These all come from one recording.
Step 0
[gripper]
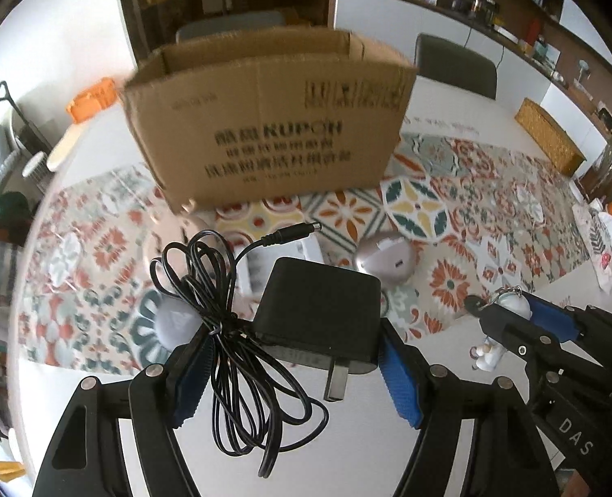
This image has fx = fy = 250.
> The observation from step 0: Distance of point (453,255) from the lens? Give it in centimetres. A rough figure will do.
~24 cm.
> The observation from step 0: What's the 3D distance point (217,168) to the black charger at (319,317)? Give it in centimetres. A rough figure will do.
~17 cm.
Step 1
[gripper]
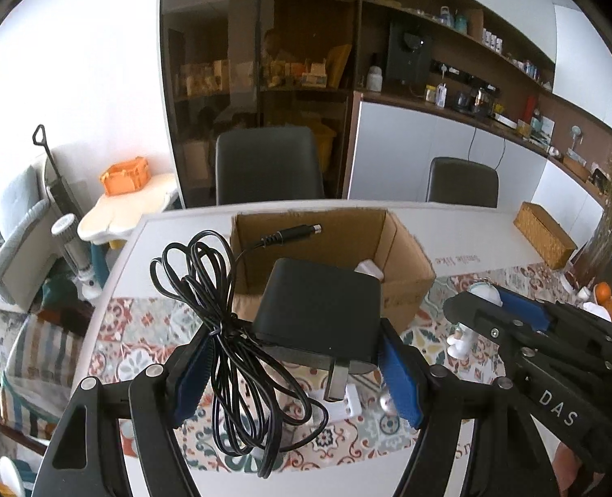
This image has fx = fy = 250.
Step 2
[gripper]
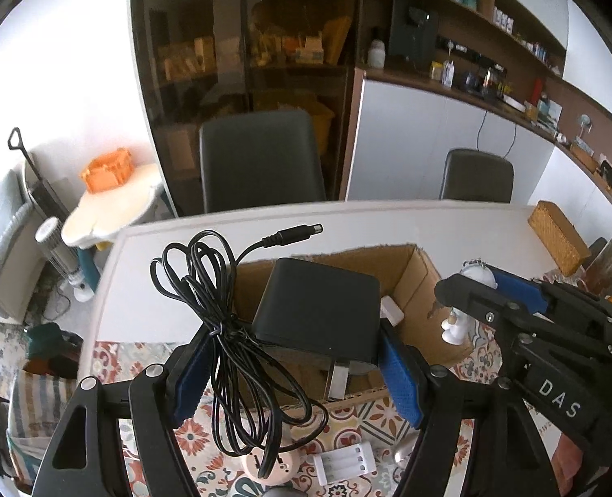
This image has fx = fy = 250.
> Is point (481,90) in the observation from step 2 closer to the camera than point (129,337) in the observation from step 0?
No.
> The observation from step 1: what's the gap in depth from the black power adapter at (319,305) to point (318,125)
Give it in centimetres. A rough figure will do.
~108 cm.
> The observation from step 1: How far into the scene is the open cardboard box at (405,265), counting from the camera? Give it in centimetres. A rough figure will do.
~33 cm.
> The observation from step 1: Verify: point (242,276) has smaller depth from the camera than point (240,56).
Yes.
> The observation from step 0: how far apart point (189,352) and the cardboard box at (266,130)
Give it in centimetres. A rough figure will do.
~17 cm.
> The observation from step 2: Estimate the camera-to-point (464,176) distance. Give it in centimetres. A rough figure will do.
~61 cm.
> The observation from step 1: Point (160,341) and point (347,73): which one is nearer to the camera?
Point (160,341).
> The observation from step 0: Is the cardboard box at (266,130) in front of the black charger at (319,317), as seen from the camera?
No.
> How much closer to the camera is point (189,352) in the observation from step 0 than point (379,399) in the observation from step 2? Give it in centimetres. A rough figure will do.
22 cm.
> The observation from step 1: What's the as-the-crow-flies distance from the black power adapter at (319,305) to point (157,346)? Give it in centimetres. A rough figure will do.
~36 cm.
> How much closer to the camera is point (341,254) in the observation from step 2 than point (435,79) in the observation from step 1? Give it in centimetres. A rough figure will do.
86 cm.
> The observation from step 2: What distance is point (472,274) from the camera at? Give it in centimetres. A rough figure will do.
~12 cm.
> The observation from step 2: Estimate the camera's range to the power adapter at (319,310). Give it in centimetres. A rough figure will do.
~9 cm.
